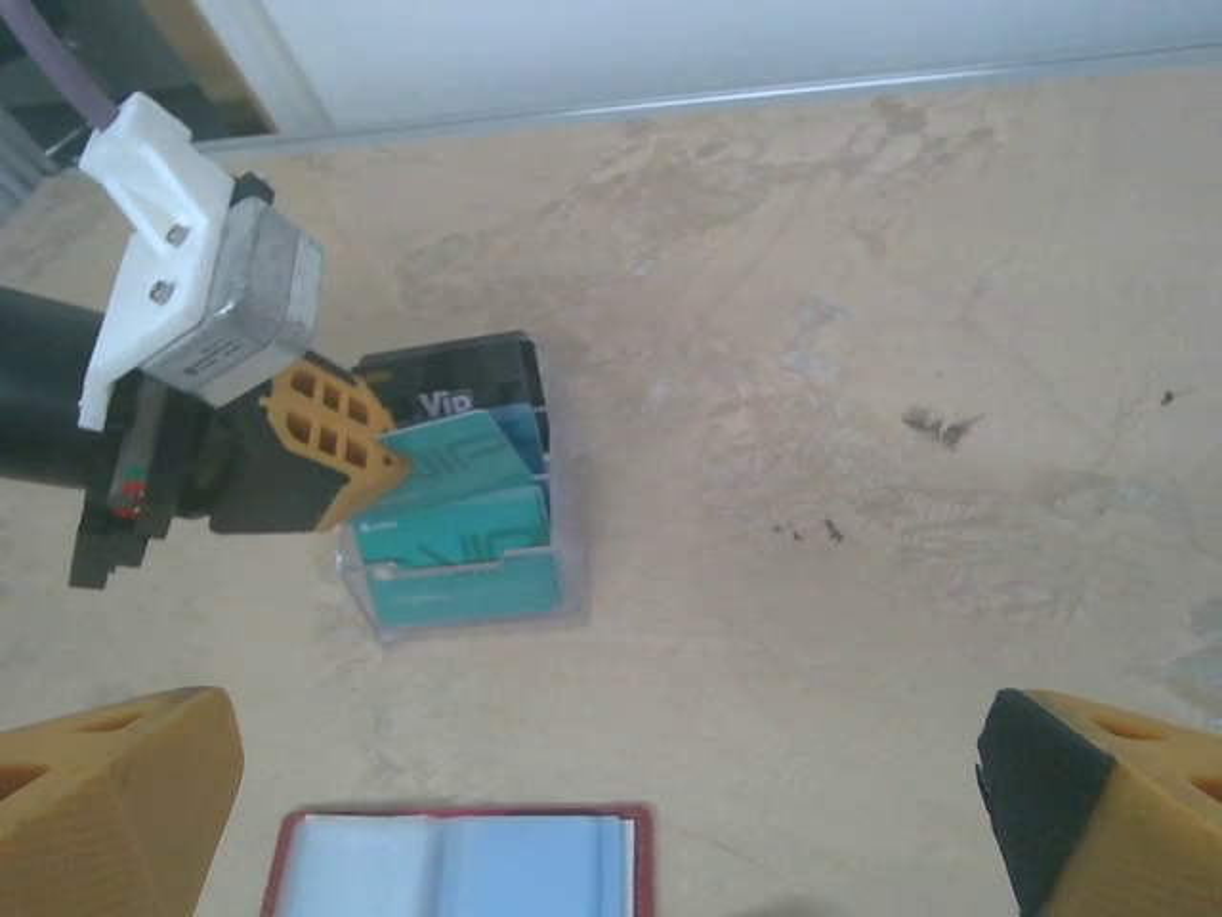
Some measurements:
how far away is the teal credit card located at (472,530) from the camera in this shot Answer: I'd say 33.7 cm.
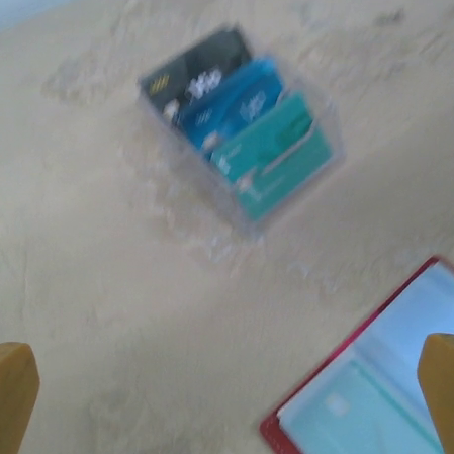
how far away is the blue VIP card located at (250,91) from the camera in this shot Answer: I'd say 28.8 cm.
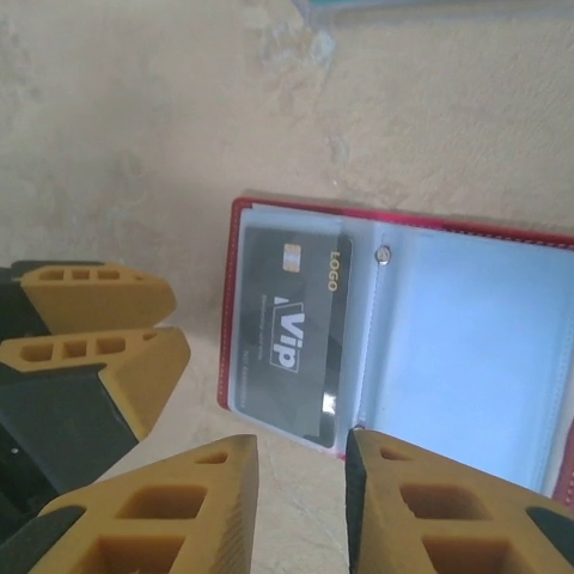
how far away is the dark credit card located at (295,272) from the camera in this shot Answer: I'd say 19.8 cm.
